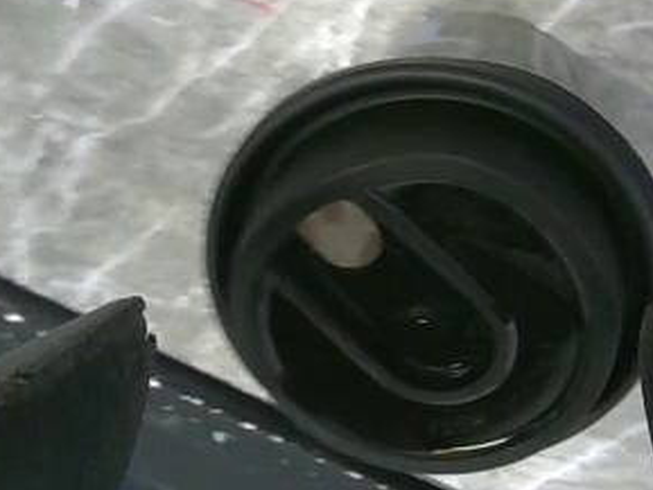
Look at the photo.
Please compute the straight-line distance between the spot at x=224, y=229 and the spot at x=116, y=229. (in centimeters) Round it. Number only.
14
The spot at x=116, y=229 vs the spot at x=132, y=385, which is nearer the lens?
spot at x=132, y=385
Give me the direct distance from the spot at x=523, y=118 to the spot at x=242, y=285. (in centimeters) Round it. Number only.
6
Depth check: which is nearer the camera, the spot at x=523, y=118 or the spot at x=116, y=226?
spot at x=523, y=118
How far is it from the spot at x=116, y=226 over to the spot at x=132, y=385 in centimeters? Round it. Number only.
16
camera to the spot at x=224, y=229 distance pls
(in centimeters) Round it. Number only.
17
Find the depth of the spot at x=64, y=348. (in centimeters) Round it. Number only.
13
